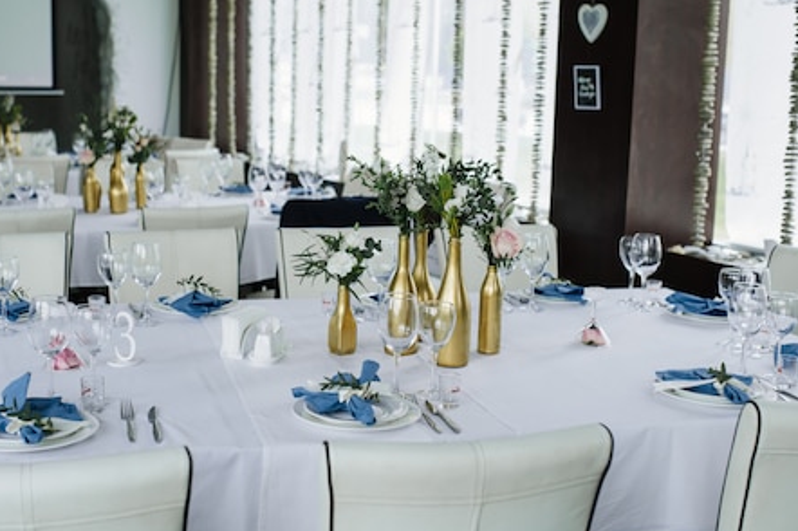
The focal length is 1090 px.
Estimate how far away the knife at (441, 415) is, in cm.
247.9
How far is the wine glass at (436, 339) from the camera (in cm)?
263.1
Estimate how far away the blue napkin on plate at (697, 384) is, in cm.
270.9
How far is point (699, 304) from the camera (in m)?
3.578
